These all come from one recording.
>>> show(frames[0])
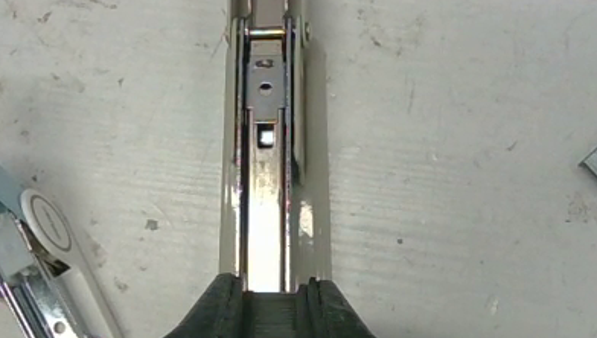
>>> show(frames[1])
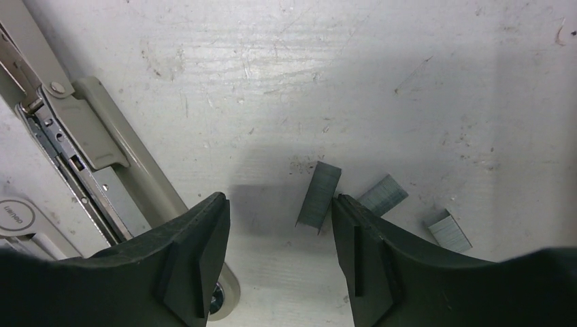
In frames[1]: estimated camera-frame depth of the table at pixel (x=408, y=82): 13.2 centimeters
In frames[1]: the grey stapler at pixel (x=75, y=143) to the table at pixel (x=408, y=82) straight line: 15.5 centimeters
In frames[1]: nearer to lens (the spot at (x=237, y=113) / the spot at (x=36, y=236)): the spot at (x=237, y=113)
